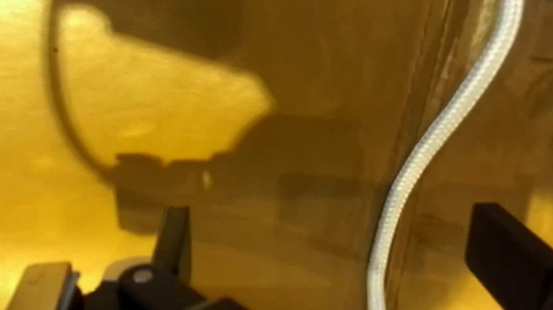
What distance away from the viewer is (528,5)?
17.3cm

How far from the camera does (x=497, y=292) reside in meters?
0.148

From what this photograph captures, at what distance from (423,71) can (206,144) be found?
7.9 centimetres

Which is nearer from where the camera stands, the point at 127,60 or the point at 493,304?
the point at 127,60

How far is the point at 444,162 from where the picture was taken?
0.187 meters

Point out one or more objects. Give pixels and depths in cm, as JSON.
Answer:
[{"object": "tan chair seat", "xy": [24, 219], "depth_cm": 18.9}]

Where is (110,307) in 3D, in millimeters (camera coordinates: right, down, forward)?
(-36, 33, 109)

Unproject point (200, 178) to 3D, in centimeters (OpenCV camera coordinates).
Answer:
(-2.8, 0.9, 18.9)

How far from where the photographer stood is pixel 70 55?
0.176m

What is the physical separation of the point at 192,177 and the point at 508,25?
0.118 m

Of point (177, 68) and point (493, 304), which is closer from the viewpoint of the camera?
point (177, 68)

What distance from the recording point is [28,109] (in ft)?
0.592

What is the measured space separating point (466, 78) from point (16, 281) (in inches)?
7.17

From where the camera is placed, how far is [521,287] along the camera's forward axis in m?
0.135

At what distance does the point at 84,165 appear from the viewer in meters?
0.187

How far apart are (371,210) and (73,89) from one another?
0.384 ft

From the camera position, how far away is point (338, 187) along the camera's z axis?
0.190m

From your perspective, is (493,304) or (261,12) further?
(493,304)
